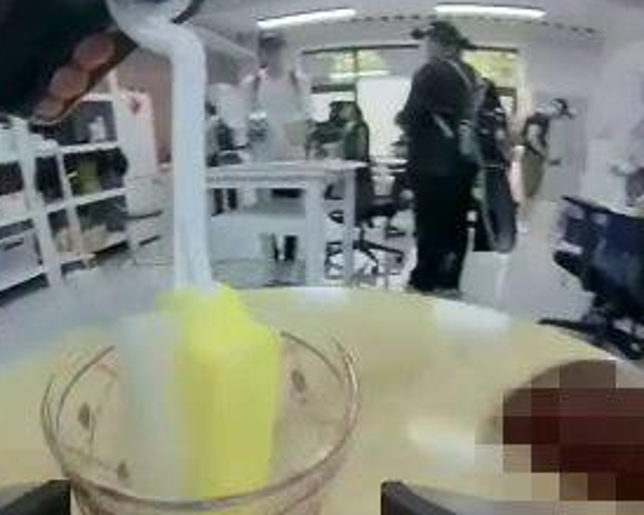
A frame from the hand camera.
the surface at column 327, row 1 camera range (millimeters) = 3886
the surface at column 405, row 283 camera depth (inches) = 103
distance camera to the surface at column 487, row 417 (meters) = 0.21
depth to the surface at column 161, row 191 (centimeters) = 330
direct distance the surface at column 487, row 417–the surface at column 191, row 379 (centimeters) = 20
